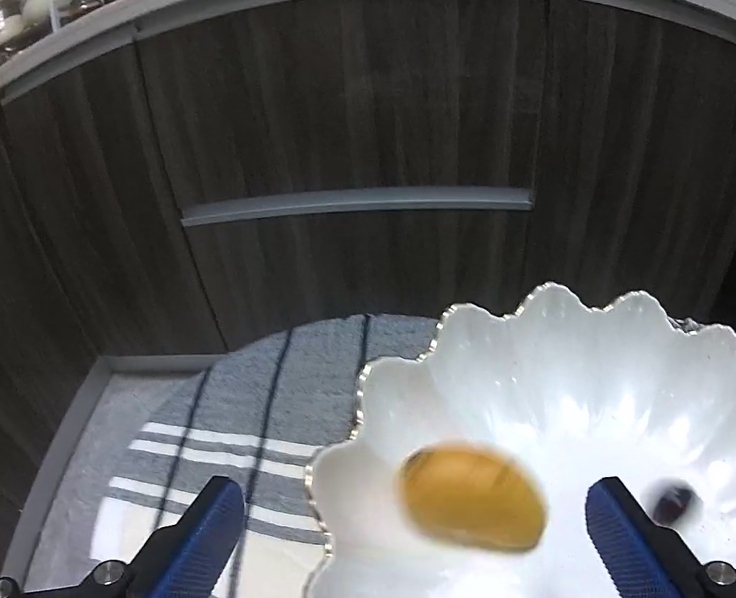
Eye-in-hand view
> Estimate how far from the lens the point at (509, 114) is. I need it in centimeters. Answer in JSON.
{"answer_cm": 58.0}
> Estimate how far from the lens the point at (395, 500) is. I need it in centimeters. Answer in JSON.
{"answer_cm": 20.4}
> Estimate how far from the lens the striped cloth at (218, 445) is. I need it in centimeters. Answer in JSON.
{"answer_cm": 27.4}
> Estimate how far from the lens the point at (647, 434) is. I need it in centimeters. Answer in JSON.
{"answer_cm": 22.9}
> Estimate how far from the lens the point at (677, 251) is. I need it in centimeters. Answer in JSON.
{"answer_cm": 66.5}
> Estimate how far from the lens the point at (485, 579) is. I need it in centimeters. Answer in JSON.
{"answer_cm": 18.3}
